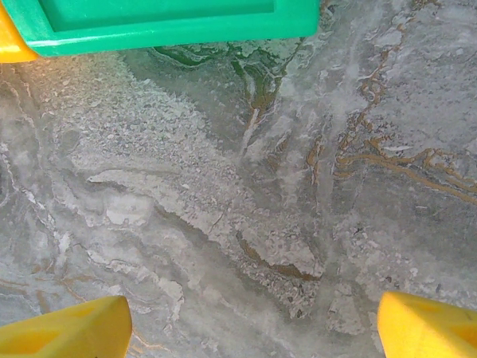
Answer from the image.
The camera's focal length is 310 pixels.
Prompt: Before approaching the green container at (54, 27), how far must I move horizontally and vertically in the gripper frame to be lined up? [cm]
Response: Shift 8.0 cm left and 7.9 cm up.

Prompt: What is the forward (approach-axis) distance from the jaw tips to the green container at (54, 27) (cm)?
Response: 7.1 cm from the fingertips.

